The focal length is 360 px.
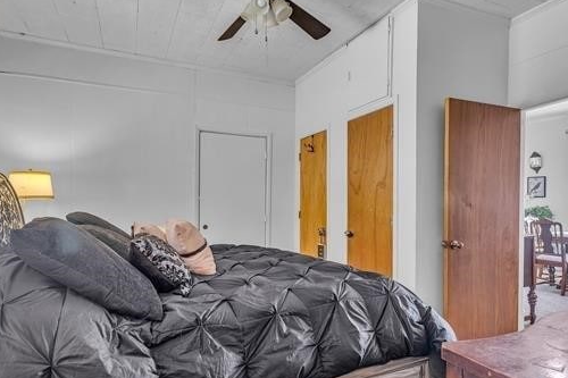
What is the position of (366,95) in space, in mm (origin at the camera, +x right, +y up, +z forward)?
(749, 848, 3303)

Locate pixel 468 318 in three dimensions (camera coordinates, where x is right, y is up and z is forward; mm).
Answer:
(1357, -956, 2628)

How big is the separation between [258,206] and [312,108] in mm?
1325

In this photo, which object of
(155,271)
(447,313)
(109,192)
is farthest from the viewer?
(109,192)

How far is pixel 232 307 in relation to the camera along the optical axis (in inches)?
53.6

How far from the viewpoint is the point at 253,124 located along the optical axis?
4320mm

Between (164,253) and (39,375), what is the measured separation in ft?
2.34

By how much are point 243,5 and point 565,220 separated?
20.1 feet

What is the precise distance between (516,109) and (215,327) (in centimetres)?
283

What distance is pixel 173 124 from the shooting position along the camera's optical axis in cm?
390

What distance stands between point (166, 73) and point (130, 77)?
0.38m

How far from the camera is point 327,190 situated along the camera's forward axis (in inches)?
153

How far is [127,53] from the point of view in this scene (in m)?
3.69

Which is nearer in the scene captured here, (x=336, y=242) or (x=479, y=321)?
(x=479, y=321)

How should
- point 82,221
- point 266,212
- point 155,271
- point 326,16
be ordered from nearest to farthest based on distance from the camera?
1. point 155,271
2. point 82,221
3. point 326,16
4. point 266,212

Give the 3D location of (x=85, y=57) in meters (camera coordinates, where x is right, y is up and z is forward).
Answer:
(-1.97, 1.30, 3.54)

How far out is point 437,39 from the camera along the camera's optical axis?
9.18 ft

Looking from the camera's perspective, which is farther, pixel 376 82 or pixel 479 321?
pixel 376 82

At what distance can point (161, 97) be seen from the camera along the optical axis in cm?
385

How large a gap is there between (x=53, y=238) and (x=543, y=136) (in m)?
7.49

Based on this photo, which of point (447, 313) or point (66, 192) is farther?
point (66, 192)

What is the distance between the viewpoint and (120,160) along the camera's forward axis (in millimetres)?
3656

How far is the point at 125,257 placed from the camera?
5.33ft
